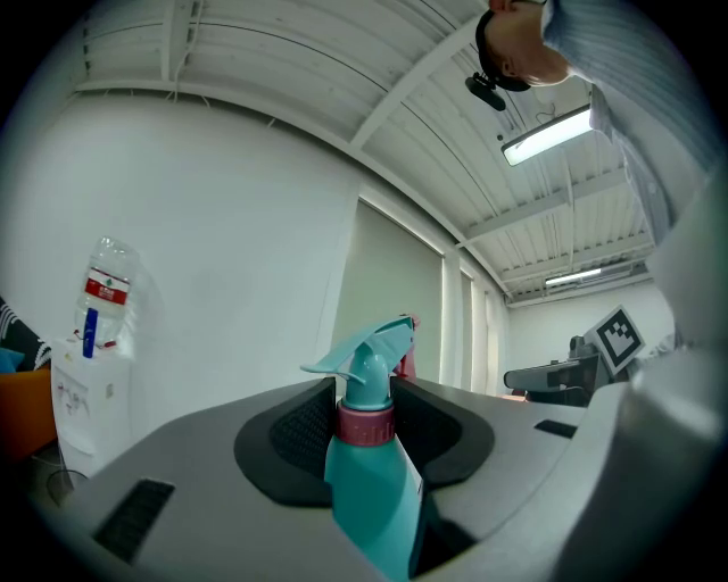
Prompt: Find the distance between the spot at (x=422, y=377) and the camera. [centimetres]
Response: ~171.0 cm

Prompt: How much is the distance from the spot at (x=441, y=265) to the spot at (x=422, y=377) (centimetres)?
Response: ~159.1 cm

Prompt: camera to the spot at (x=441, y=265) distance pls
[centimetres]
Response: ~240.0 cm

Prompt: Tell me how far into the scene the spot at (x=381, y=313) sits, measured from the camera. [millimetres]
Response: ~1521 mm

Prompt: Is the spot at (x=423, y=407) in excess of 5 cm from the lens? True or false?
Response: true

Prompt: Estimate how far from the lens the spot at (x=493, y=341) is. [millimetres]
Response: ~2896 mm

